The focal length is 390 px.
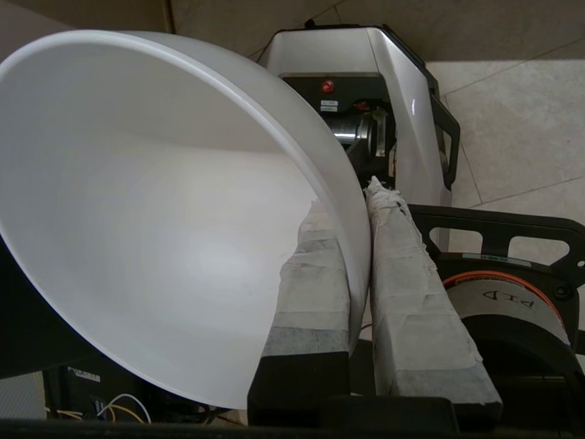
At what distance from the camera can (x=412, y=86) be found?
2.726 feet

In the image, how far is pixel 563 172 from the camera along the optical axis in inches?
38.40

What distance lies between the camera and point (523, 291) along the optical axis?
0.223m

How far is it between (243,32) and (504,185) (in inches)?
34.85

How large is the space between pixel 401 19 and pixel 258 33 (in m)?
0.422

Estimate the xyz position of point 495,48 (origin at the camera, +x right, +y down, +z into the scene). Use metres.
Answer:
(0.504, -0.425, 0.926)

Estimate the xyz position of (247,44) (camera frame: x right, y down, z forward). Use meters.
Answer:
(-0.133, -0.528, 1.191)

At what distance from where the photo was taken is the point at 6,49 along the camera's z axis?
0.850 meters

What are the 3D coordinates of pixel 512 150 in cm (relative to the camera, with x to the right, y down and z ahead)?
(59.7, -18.6, 100.7)

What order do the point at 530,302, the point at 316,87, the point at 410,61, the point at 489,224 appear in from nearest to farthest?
the point at 530,302
the point at 489,224
the point at 410,61
the point at 316,87

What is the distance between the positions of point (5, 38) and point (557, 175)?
1329 mm

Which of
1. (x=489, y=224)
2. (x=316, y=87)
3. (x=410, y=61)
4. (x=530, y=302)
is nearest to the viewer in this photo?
(x=530, y=302)

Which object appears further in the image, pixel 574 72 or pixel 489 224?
pixel 574 72

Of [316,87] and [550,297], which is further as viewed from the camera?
[316,87]

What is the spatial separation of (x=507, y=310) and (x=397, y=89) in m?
0.742

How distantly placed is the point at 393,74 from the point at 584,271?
2.265ft

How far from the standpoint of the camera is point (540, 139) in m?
0.968

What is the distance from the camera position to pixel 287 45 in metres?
0.934

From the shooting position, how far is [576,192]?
0.982 m

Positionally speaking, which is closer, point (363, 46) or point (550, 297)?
point (550, 297)

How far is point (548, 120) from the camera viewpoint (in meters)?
0.941

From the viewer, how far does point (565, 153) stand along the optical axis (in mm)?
955

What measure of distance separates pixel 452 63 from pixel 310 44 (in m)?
0.379
